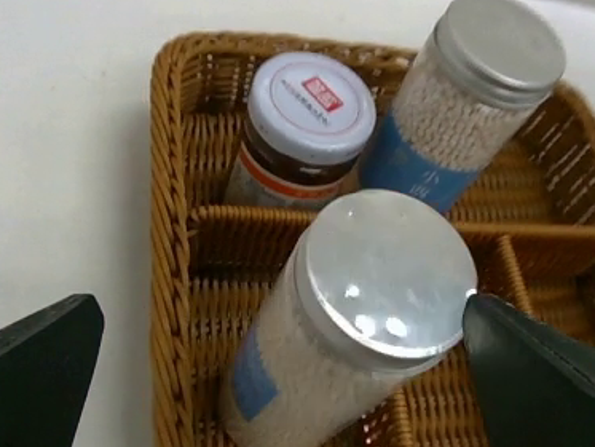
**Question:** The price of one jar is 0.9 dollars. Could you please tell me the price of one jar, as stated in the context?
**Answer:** 0.9 dollars

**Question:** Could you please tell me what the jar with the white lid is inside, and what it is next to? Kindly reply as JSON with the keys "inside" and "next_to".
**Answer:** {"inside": "woven basket", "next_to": "silver-lidded container with a blue label"}

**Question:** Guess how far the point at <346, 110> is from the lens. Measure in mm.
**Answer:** The depth is 298 millimetres.

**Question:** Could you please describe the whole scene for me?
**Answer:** A brown woven basket with divided compartments sits on a white surface. It holds two clear containers with silver lids and blue labels, filled with pale contents, along with a dark jar that has a white lid. Two dark gripper fingers reach in from the left and right edges of the view.

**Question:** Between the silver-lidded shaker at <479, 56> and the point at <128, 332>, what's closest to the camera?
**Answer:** The silver-lidded shaker at <479, 56>, by the look of it.

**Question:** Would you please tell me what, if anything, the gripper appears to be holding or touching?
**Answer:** Possibly touching the front silver-lidded container

